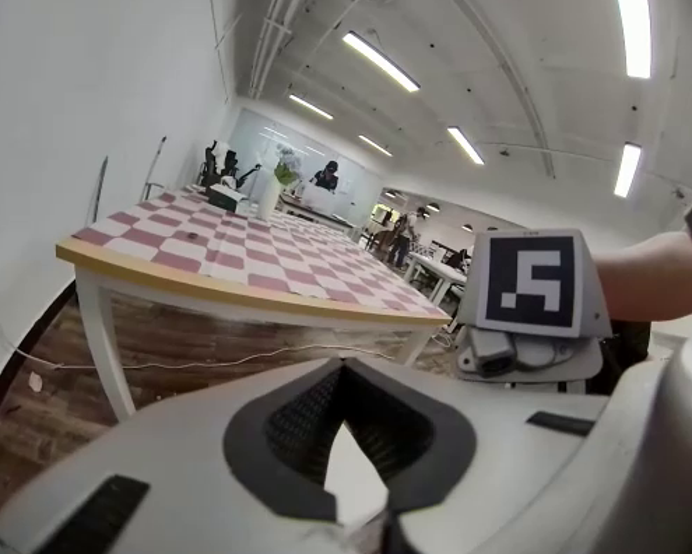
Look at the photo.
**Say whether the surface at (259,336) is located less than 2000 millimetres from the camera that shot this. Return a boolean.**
true

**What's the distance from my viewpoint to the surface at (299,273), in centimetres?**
Maybe 51.5 centimetres.

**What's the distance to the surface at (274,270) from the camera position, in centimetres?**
46.7 centimetres or so.

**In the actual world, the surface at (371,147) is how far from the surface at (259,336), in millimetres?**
That's roughly 4969 millimetres.

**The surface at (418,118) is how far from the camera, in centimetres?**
About 364.0 centimetres from the camera.

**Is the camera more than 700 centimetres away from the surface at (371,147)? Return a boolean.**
false

